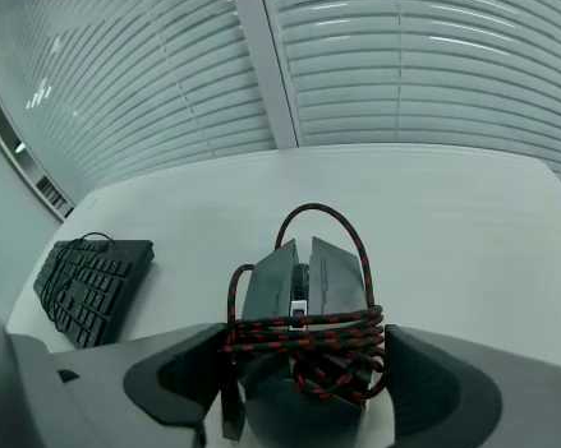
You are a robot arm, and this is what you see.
By how much does the camera's distance to the surface at (318, 137) exceed its distance to the surface at (473, 271)?
A. 57.8 cm
B. 100.9 cm
C. 33.2 cm
D. 19.0 cm
D. 19.0 cm

How far away from the viewer does the surface at (159, 84) sit?
A. 30.0 cm
B. 10.2 cm
C. 17.5 cm
D. 5.9 cm
A. 30.0 cm

Range to the surface at (160, 201)?
A. 19.3 cm
B. 57.2 cm
C. 33.3 cm
C. 33.3 cm

Let me know the depth of the surface at (344, 75).
A. 73.9 cm
B. 13.0 cm
C. 23.2 cm
D. 41.4 cm
C. 23.2 cm

Is the surface at (288, 78) more distant from the camera than 50 cm?
A. No
B. Yes
A. No

